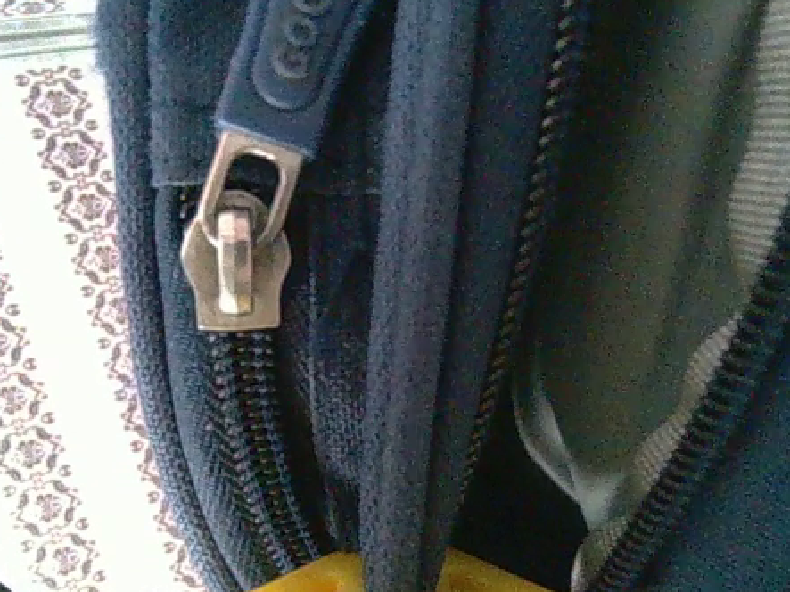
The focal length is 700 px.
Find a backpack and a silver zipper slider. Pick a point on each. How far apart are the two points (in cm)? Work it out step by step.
Backpack: at (441, 74), depth ~ 6.0 cm
Silver zipper slider: at (236, 248), depth ~ 7.9 cm
Offset across the image ~ 2.5 cm
Depth offset = 7.9 - 6.0 = 1.9 cm
Total distance = sqrt(offset across the image**2 + depth offset**2) = sqrt(2.5**2 + 1.9**2) = 3.1 cm
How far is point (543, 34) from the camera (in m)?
0.063
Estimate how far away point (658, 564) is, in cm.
7.9
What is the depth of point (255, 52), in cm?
7.3
